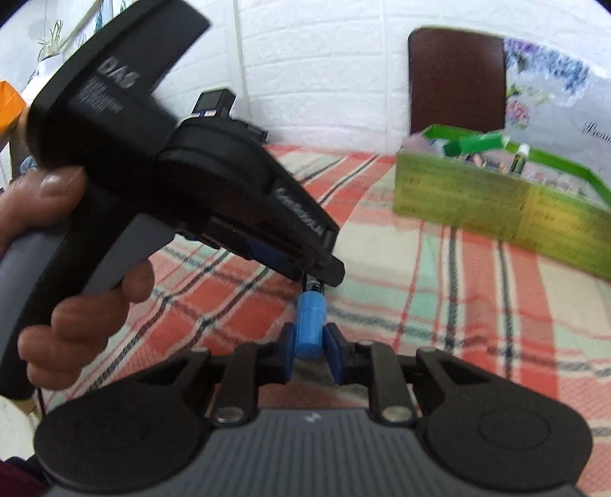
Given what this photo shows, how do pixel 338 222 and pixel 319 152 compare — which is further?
pixel 319 152

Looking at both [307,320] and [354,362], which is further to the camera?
[307,320]

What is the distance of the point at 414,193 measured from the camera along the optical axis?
25.3cm

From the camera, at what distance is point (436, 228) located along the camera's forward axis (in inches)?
9.99

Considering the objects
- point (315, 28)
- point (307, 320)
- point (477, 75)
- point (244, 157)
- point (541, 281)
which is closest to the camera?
point (244, 157)

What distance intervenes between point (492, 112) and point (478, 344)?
1.320 feet

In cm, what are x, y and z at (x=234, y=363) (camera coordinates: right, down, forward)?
(-2.4, 3.0, 7.9)

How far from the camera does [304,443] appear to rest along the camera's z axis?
0.155 feet

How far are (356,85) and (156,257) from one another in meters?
0.45

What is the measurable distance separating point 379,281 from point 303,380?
0.10 meters

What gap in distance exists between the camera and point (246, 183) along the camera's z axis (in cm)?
8.4

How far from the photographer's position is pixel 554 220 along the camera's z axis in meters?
0.18

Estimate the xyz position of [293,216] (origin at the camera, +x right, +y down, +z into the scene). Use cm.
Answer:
(-0.7, -1.7, 10.4)

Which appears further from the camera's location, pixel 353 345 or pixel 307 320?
pixel 307 320

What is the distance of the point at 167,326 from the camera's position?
182mm

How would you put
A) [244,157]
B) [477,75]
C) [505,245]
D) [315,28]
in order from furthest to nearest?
[315,28] → [477,75] → [505,245] → [244,157]

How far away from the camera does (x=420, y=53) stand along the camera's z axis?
13.92 inches

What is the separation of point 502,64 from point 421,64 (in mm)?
142

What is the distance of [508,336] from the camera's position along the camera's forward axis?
5.84 inches

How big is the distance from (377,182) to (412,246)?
0.15 meters

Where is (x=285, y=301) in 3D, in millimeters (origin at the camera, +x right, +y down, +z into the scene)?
(-20, 27, 196)

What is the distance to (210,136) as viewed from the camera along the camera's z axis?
0.253 feet

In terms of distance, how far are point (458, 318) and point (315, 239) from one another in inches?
4.59
